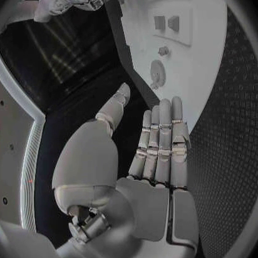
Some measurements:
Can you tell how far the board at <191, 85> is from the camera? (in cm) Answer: 12.3 cm
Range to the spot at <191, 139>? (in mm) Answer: 180 mm
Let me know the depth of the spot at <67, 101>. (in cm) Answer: 117.2 cm
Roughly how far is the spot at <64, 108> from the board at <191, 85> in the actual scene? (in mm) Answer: 1547 mm
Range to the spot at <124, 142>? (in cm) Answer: 79.7 cm
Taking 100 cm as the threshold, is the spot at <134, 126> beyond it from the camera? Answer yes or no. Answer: No
